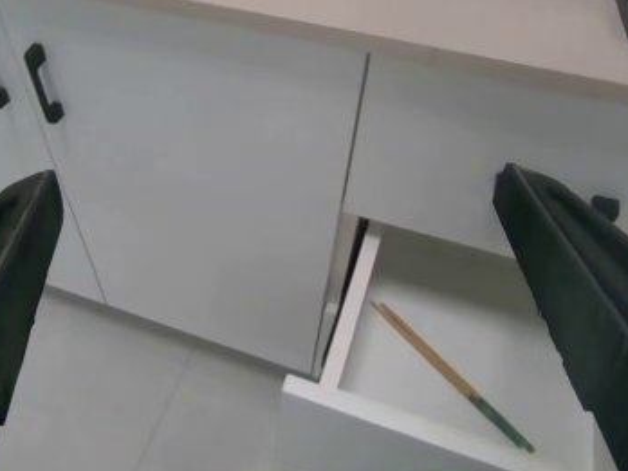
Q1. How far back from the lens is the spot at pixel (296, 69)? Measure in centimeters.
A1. 51.2cm

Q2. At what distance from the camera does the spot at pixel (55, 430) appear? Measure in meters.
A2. 0.971m

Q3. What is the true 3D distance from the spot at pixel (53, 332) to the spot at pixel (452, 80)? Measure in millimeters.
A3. 877mm

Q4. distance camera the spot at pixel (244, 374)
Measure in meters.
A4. 1.059m

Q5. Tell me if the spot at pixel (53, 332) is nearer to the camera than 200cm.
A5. yes

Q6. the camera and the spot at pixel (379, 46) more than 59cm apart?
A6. no

